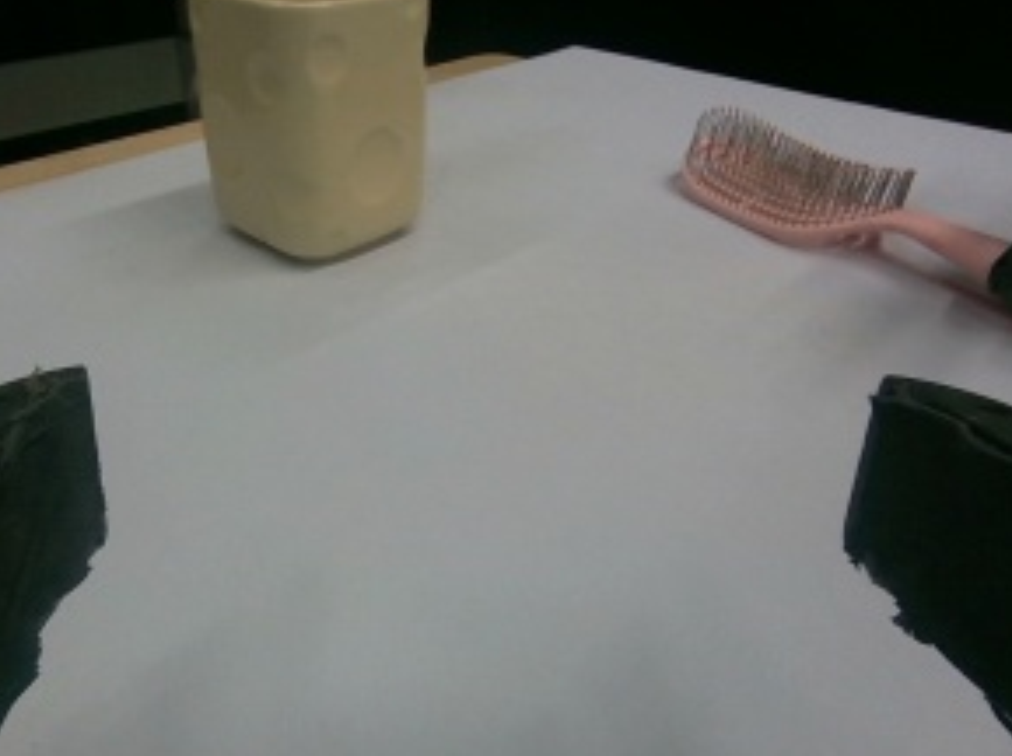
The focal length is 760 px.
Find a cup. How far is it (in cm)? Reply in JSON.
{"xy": [306, 33], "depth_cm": 28.4}
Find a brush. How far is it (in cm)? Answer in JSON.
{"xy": [807, 197], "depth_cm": 39.3}
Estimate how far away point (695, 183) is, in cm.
41.4
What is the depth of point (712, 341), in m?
0.299
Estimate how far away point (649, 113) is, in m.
0.549
